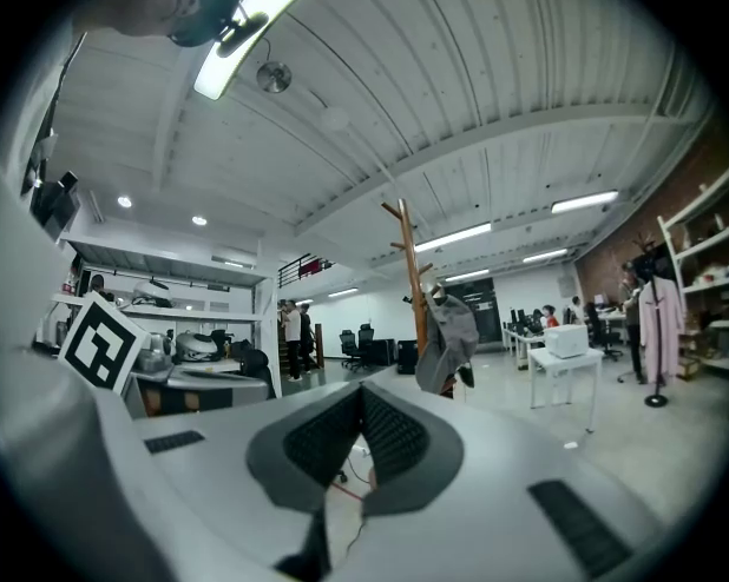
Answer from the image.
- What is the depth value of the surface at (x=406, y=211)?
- The camera is 0.61 m from the surface at (x=406, y=211).
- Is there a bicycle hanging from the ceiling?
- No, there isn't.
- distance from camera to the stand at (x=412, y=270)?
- Close to 0.55 m.
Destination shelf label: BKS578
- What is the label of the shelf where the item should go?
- BKS578
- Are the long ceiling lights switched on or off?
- Switched on
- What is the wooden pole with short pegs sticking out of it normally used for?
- It is used for hanging up coats, bags and other clothing.
